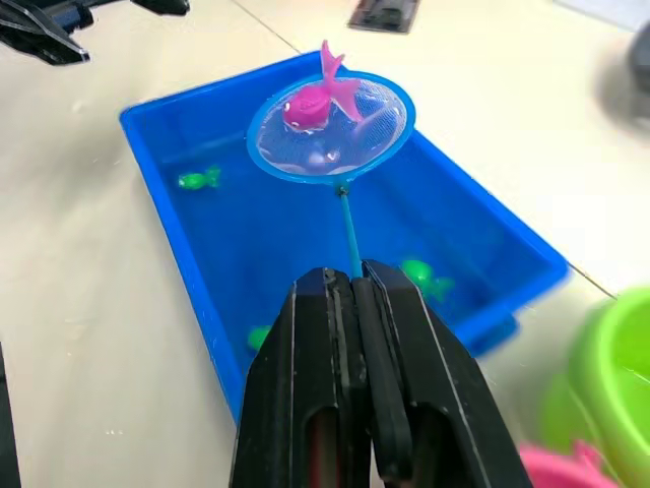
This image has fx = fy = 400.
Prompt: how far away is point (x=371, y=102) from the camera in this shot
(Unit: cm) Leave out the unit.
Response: 18.7

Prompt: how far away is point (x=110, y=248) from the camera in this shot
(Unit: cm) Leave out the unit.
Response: 33.1

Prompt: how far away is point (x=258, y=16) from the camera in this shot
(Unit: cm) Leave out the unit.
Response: 60.8

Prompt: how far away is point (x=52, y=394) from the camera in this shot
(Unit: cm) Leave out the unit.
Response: 25.8

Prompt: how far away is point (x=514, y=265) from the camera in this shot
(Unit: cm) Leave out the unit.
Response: 23.9

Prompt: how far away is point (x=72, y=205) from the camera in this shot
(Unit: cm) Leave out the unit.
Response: 36.4

